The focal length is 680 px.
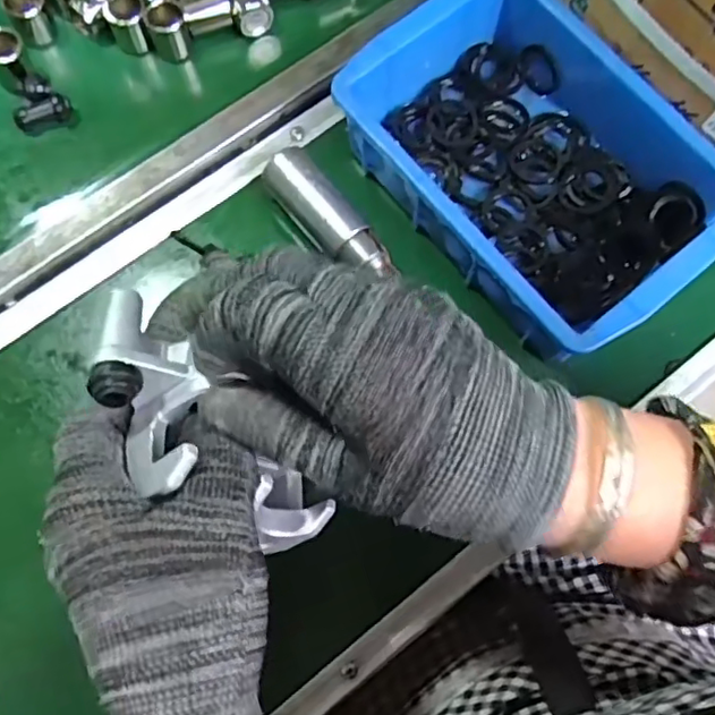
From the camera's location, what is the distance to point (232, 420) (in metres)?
0.235

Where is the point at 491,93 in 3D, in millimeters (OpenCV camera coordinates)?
(83, -164, 426)

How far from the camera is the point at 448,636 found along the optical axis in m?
0.429

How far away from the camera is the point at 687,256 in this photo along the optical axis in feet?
1.140

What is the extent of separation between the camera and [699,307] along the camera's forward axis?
1.330 feet

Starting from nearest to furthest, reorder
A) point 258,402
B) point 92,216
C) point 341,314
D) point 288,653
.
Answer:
point 341,314
point 258,402
point 92,216
point 288,653

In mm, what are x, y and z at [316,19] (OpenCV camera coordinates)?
(-27, -227, 464)

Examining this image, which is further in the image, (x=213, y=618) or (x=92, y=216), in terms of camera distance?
(x=92, y=216)

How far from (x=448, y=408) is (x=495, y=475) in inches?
1.08

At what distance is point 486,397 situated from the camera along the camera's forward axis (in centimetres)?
22.0

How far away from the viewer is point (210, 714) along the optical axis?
0.664 ft

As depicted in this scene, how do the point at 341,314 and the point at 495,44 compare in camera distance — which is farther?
the point at 495,44

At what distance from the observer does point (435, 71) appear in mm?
432

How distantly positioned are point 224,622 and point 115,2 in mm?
381

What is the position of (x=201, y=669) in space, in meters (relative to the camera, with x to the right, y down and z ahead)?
(-0.047, 0.094, 0.205)

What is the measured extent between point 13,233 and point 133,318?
0.197 meters

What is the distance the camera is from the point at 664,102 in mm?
370

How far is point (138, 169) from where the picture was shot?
40.7 cm

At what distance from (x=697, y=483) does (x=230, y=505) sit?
0.519 feet

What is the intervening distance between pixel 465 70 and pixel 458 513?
1.027 feet

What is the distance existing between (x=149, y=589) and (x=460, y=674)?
23.0 cm

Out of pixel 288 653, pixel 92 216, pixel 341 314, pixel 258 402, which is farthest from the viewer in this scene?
pixel 288 653

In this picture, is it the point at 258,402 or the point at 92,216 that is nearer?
the point at 258,402
